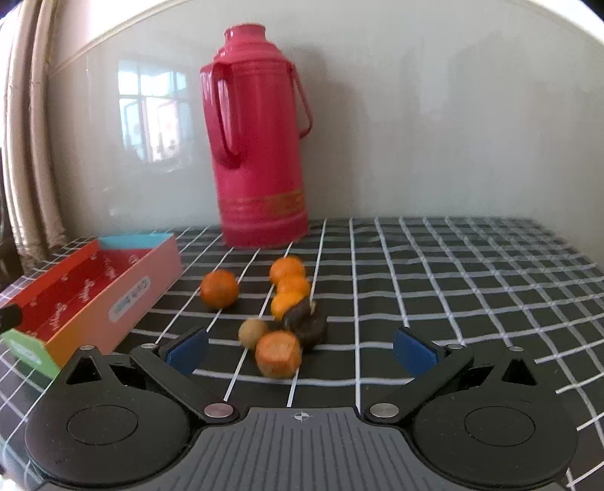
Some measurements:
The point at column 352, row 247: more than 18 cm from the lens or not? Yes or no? yes
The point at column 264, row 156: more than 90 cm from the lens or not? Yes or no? no
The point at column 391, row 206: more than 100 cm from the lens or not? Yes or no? no
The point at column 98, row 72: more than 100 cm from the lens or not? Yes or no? no
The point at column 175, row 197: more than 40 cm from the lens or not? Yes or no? yes
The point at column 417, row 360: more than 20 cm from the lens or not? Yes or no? no
